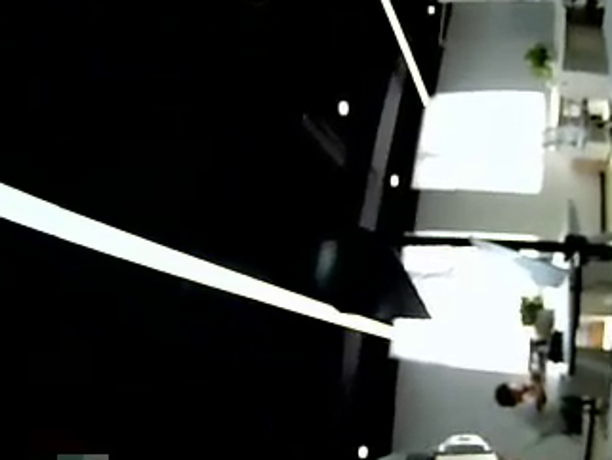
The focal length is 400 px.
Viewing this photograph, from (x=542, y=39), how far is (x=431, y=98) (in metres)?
1.55

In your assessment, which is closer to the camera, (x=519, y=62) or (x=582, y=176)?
(x=582, y=176)

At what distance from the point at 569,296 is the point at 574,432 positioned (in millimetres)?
3490

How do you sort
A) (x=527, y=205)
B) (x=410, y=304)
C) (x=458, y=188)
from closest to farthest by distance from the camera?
(x=410, y=304)
(x=527, y=205)
(x=458, y=188)

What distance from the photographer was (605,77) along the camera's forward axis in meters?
2.71

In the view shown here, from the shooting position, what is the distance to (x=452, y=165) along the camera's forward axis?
4.27m

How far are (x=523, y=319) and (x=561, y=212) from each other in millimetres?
1416

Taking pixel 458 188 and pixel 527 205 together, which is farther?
pixel 458 188

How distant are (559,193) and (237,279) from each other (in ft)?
11.37

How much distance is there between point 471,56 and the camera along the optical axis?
431.9cm

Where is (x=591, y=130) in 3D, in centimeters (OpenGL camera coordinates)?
(272.7, 116.8, -327.3)

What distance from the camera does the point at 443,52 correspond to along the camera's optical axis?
4.52m

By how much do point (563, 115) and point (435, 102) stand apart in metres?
1.51

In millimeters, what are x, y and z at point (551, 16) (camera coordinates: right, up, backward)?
(2652, 2856, -3865)

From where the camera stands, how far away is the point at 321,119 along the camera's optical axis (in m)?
3.38

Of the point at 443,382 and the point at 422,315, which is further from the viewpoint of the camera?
the point at 443,382

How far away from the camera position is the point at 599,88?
2873 millimetres

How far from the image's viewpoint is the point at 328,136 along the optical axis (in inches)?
135.47

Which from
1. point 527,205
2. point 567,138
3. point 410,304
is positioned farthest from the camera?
point 527,205

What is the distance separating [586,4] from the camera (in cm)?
291.4

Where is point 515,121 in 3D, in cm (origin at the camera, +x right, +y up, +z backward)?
(220.3, 131.4, -398.2)

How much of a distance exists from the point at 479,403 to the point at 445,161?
8.828 feet

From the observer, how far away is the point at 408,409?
394.0cm
